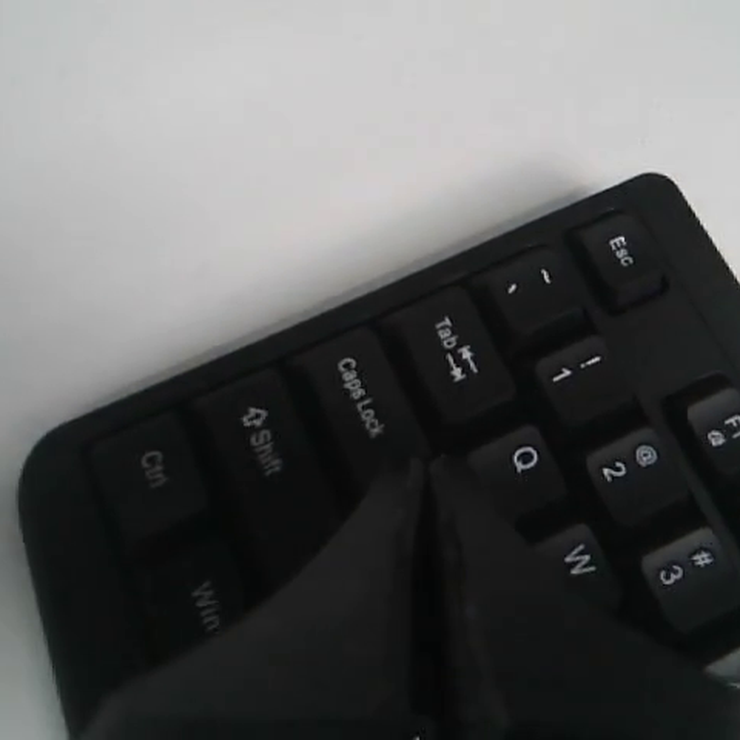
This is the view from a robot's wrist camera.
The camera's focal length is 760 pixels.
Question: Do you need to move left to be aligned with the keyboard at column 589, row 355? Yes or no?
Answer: no

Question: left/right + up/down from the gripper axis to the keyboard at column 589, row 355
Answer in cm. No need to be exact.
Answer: right by 3 cm, up by 2 cm

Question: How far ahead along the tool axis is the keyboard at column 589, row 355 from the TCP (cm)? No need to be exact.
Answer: roughly 3 cm

